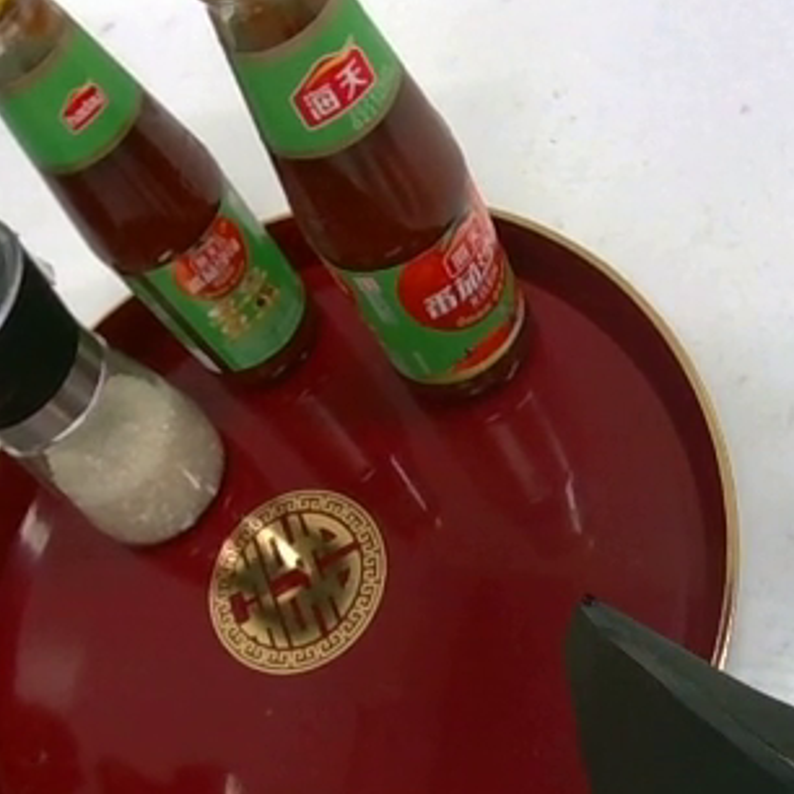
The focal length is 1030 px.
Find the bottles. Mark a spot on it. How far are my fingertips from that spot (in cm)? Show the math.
Where the fingertips would meet: pixel (271, 634), depth: about 14.9 cm
Bottles: pixel (151, 182), depth: about 32.3 cm
Forward = object depth - fingertip depth = 32.3 - 14.9 = 17.4 cm
Right of the fingertips: about -4.4 cm
Down from the fingertips: about -12.1 cm
Distance = sqrt(forward^2 + right^2 + down^2) = sqrt(17.4^2 + (-4.4)^2 + (-12.1)^2) = 21.6 cm
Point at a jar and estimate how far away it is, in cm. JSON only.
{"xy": [37, 380], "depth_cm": 31.9}
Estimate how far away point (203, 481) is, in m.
0.389
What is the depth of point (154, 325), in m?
0.443
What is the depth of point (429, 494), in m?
0.361
